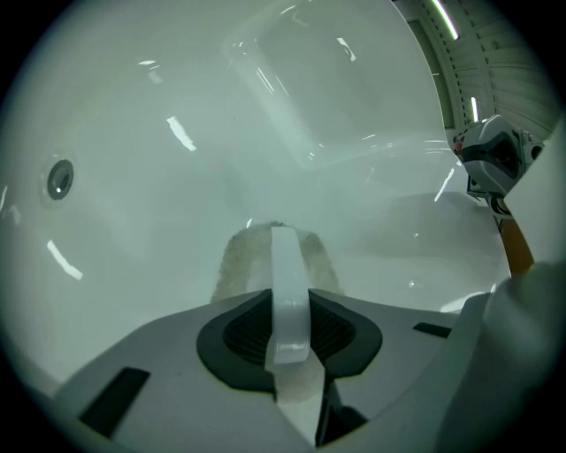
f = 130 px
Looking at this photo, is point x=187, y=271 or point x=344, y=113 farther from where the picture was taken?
Point x=344, y=113
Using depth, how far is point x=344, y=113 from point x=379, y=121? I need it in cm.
~11.2 centimetres
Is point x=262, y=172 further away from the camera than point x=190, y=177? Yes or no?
Yes
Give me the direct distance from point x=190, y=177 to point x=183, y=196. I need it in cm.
~3.9 centimetres
